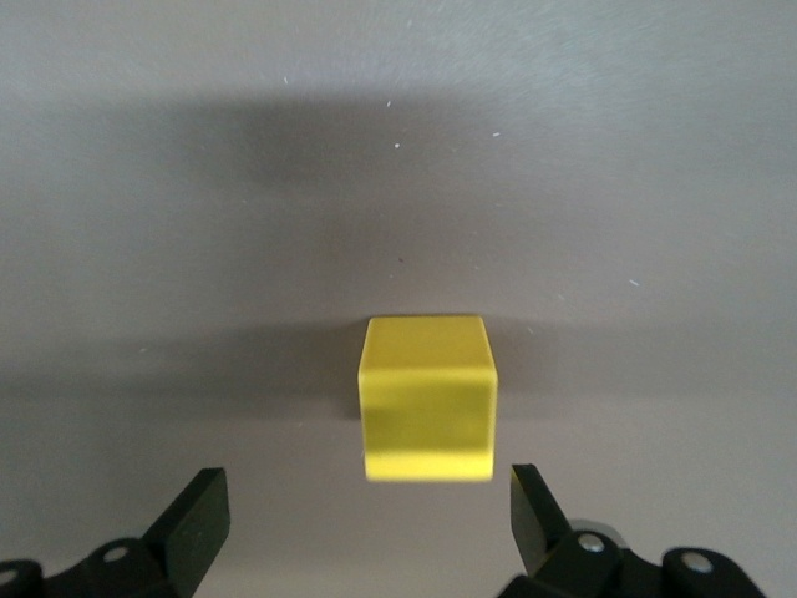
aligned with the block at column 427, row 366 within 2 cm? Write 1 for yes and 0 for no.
0
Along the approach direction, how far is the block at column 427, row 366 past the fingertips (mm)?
18
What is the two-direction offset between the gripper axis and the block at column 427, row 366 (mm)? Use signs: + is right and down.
(21, -34)
